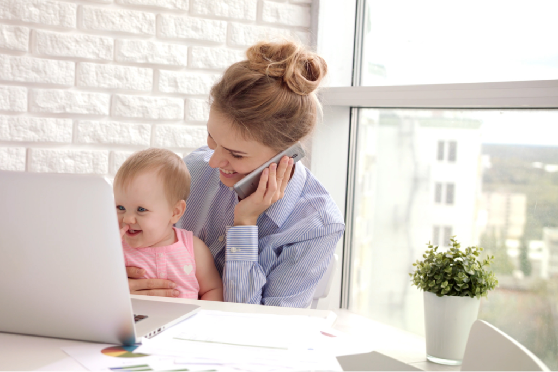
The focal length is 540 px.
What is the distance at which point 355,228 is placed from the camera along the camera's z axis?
245cm

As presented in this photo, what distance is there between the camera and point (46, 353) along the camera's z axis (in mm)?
716

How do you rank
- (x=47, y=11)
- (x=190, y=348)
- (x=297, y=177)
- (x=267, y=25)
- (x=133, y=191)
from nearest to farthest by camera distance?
(x=190, y=348)
(x=133, y=191)
(x=297, y=177)
(x=47, y=11)
(x=267, y=25)

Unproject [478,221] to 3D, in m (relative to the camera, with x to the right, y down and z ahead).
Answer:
(0.72, 0.13, 1.94)

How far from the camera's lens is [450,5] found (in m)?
2.05

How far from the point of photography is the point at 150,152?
52.9 inches

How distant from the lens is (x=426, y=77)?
214cm

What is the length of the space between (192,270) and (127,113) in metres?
0.88

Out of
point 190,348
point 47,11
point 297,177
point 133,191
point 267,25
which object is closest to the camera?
point 190,348

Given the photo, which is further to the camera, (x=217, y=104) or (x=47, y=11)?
(x=47, y=11)

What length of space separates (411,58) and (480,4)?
0.35 meters

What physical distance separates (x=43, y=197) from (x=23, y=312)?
0.20 m

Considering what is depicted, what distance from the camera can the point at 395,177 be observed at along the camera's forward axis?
7.42 ft

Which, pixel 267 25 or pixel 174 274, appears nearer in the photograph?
pixel 174 274

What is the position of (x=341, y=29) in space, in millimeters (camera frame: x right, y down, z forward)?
(273, -685, 2357)

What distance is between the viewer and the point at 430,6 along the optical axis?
2.13 meters

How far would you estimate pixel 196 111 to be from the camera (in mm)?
2125

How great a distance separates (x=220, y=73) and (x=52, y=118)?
65 cm

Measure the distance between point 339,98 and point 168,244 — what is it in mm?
1203

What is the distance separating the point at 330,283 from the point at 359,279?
37.3 inches

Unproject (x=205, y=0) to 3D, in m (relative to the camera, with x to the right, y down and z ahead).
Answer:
(-0.29, -0.72, 2.09)

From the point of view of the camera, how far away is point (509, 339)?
70 cm

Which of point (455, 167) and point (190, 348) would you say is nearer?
point (190, 348)
